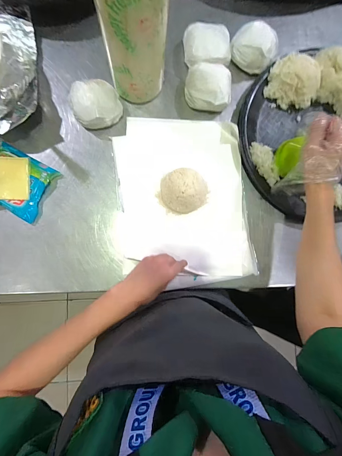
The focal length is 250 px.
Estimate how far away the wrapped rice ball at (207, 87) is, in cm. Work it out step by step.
Opposite edges: (207, 62), (207, 112)
True span ≈ 9.3 cm
Span in the image = 112 - 62 = 50 px
Depth = focal length × true span / span in the image = 250 × 9.3 / 50 = 46.5 cm
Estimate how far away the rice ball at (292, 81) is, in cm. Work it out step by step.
Opposite edges: (264, 88), (319, 87)
True span ≈ 10.8 cm
Span in the image = √((319 - 264)² + (88 - 87)²) = 55 px
Depth = focal length × true span / span in the image = 250 × 10.8 / 55 = 49.1 cm
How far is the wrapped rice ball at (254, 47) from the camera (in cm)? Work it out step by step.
Opposite edges: (254, 20), (254, 75)
True span ≈ 10.6 cm
Span in the image = 75 - 20 = 55 px
Depth = focal length × true span / span in the image = 250 × 10.6 / 55 = 48.2 cm
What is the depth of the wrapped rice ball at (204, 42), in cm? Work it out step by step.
Opposite edges: (182, 44), (230, 44)
True span ≈ 9.3 cm
Span in the image = 230 - 182 = 48 px
Depth = focal length × true span / span in the image = 250 × 9.3 / 48 = 48.4 cm
